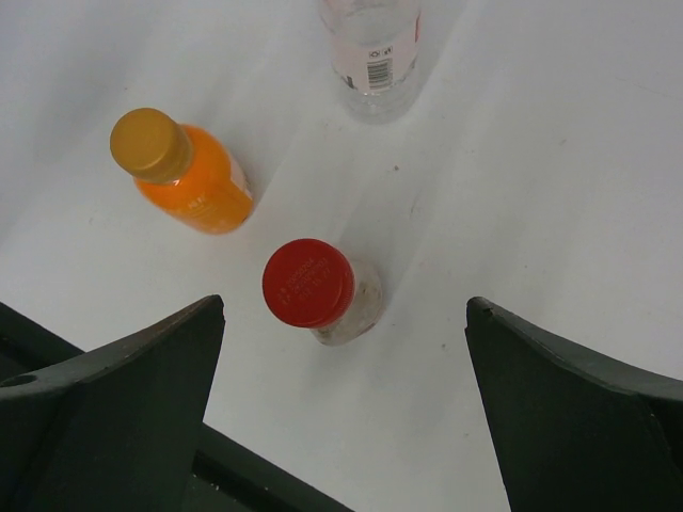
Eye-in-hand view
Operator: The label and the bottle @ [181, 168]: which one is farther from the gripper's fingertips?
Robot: label
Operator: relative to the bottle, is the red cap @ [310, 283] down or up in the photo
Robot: down
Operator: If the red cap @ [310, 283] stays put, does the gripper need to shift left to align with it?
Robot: Yes.
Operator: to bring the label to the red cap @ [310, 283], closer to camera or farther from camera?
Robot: closer
